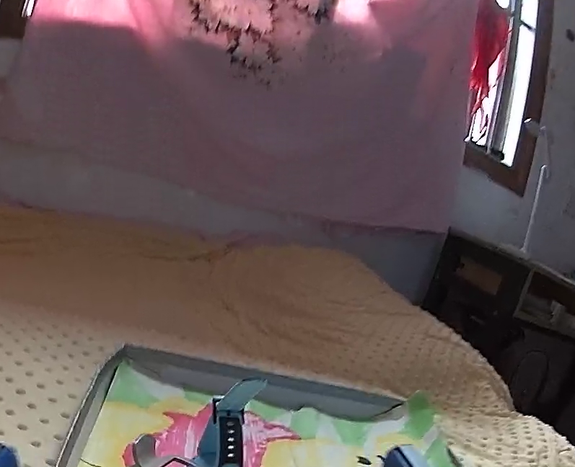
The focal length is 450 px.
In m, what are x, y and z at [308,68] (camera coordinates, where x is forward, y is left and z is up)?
(1.207, -0.074, 0.473)

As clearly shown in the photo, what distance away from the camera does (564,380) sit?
5.739 feet

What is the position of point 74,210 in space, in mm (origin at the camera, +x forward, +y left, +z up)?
(1107, 567, 78)

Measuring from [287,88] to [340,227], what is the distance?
0.42 meters

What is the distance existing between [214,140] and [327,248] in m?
0.45

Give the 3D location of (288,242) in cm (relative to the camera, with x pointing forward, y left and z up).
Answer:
(126.8, -0.2, -2.6)

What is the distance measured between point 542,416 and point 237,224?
1.71 meters

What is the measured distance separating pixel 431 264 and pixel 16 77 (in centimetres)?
135.5

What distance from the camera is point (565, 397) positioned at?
172.3 centimetres

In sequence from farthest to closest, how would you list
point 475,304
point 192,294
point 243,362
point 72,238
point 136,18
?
1. point 475,304
2. point 136,18
3. point 72,238
4. point 192,294
5. point 243,362

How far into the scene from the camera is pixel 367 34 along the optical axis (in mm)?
1239

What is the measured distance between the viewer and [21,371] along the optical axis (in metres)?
0.35

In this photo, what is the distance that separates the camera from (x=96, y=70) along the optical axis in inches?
41.45

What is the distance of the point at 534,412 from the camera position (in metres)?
1.12

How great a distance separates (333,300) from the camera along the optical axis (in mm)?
889

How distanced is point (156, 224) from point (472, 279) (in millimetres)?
922

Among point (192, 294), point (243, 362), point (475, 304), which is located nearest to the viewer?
point (243, 362)

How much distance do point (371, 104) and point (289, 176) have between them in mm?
337

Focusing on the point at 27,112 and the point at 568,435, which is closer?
the point at 27,112

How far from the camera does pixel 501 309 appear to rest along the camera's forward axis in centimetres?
109.7

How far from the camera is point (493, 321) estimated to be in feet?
3.64

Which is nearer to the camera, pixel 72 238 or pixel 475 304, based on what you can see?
pixel 72 238

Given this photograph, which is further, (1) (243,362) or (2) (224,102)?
(2) (224,102)
